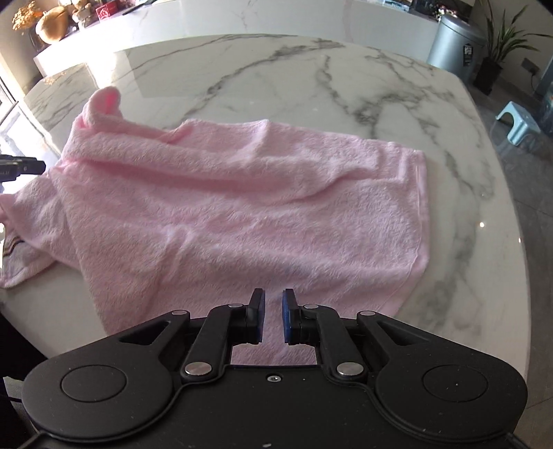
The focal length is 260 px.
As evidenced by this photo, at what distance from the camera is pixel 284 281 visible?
0.605ft

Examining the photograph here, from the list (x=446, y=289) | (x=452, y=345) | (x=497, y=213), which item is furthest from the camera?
(x=497, y=213)

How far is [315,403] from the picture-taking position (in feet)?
0.149

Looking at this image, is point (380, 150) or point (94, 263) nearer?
point (94, 263)

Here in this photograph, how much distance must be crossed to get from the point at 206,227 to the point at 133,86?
0.322 metres

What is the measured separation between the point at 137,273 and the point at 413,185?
259 millimetres

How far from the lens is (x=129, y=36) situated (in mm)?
1148

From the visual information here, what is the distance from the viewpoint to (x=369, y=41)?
3.456 feet

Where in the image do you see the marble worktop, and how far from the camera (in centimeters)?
[311, 79], 30.8 centimeters

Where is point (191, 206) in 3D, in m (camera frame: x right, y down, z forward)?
(-0.071, -0.022, 0.209)

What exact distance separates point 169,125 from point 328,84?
0.215 m

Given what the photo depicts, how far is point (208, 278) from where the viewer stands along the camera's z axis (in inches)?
6.98

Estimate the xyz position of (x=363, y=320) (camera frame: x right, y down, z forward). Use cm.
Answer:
(3.1, 3.1, 8.5)

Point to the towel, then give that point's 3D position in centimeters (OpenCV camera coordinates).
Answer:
(242, 214), at (-2.8, -1.5, 21.3)

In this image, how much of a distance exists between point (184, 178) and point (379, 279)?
0.183 m

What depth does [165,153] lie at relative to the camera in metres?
0.203

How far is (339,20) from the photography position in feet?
3.240

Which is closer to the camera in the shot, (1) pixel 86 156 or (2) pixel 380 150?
(1) pixel 86 156

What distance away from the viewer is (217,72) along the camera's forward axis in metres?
0.324
